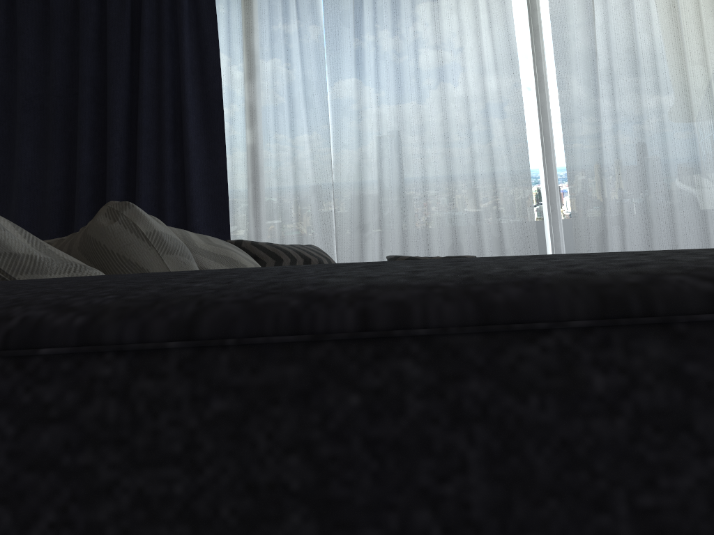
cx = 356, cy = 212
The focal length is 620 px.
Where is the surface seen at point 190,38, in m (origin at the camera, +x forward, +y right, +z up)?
(3.65, -0.99, 1.03)

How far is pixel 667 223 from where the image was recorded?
3.27 m

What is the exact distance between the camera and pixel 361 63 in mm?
3537

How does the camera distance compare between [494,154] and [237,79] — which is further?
[237,79]

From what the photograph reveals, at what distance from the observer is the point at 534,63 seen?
3.58 m

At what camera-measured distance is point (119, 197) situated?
139 inches

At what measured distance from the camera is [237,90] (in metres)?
3.67

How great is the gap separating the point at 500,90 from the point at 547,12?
66 centimetres

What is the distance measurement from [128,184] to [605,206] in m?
2.68

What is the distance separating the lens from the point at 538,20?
3.61 meters

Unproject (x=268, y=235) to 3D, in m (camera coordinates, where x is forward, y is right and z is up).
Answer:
(3.54, -0.51, -0.13)

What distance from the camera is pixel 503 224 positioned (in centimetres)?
337

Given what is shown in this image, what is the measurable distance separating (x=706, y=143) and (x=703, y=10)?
761 mm

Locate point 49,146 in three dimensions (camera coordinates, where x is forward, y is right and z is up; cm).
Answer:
(362, -181, 39)

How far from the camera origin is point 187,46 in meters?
3.62

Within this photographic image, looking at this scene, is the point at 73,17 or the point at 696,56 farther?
the point at 73,17

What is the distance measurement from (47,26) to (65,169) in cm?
91

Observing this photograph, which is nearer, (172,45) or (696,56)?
(696,56)

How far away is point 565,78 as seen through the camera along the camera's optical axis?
3.41 m

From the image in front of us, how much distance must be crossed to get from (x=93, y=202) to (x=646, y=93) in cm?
320

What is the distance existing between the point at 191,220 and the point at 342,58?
1.28 meters
